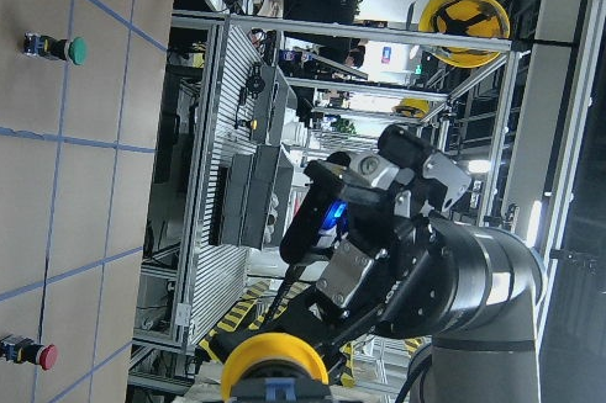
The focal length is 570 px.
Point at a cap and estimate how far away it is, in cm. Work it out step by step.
Position in the image: (273, 362)
Edges: (222, 371), (318, 354)
Size in the image = sqrt((318 - 222)^2 + (371 - 354)^2) = 97 px
Real size ≈ 3.4 cm
Depth = focal length * real size / size in the image = 570 * 3.4 / 97 = 20.0 cm
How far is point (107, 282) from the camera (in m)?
1.220
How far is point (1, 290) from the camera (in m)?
0.833
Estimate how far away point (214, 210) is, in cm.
196.7
